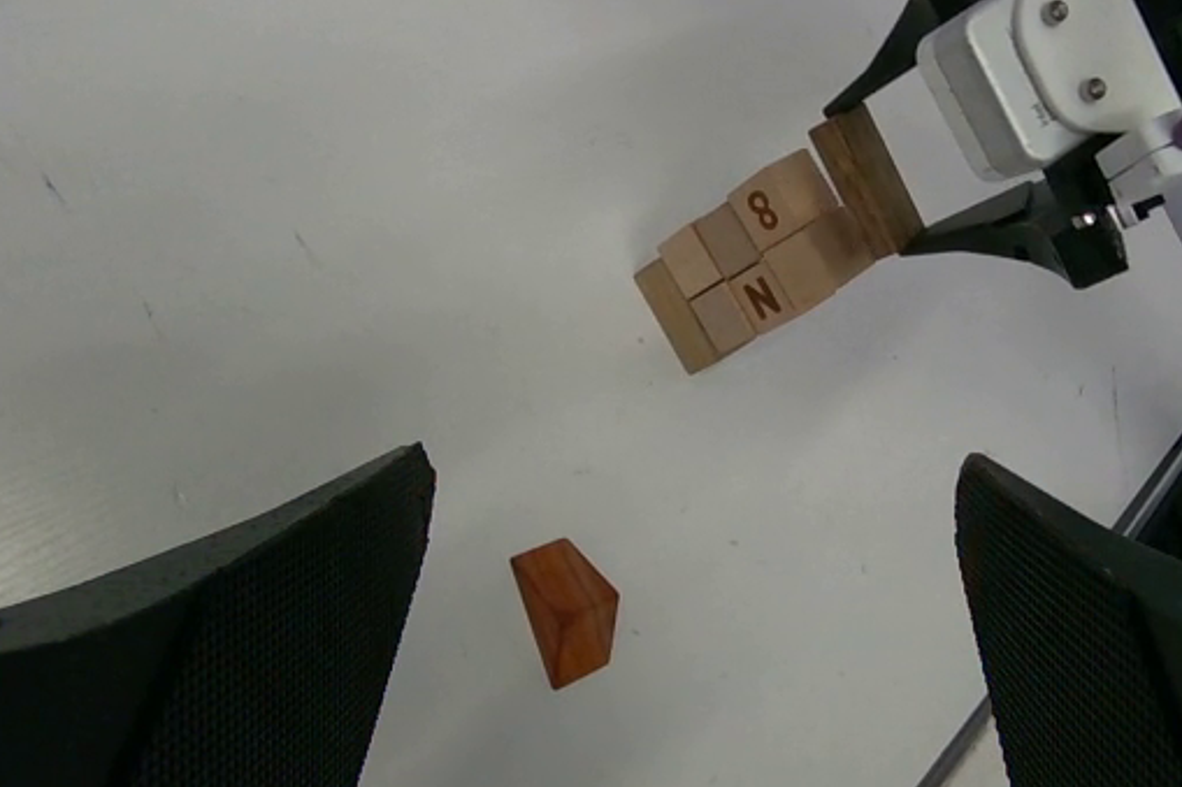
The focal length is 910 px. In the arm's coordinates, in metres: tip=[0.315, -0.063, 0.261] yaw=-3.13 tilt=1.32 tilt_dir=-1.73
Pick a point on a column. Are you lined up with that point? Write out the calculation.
Column: pixel (867, 182)
Going straight down, the gripper lands at: (341, 610)
Error right in the image ≈ 0.144 m
Error up in the image ≈ 0.167 m
Image right, in the arm's axes = (cos(yaw), sin(yaw)) = (cos(-3.13), sin(-3.13)) = (-1.000, -0.012)
Image up, in the arm's axes = (-sin(yaw), cos(yaw)) = (0.012, -1.000)
Move = error right · image right + error up · image up = 0.144 · (-1.000, -0.012) + 0.167 · (0.012, -1.000) = (-0.142, -0.169) m
Target = tip + move = (0.315, -0.063) + (-0.142, -0.169) = (0.173, -0.232) m
Distance to move = √((-0.142)² + (-0.169)²) = 0.221 m
Lined up (within 0.02 m)? 0.221 ≥ 0.02, so no
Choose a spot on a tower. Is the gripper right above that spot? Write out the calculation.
Tower: pixel (786, 242)
Going straight down, the gripper lands at: (341, 610)
Error right in the image ≈ 0.135 m
Error up in the image ≈ 0.155 m
Image right, in the arm's axes = (cos(yaw), sin(yaw)) = (cos(-3.13), sin(-3.13)) = (-1.000, -0.012)
Image up, in the arm's axes = (-sin(yaw), cos(yaw)) = (0.012, -1.000)
Move = error right · image right + error up · image up = 0.135 · (-1.000, -0.012) + 0.155 · (0.012, -1.000) = (-0.133, -0.157) m
Target = tip + move = (0.315, -0.063) + (-0.133, -0.157) = (0.182, -0.220) m
Distance to move = √((-0.133)² + (-0.157)²) = 0.206 m
Lined up (within 0.02 m)? 0.206 ≥ 0.02, so no
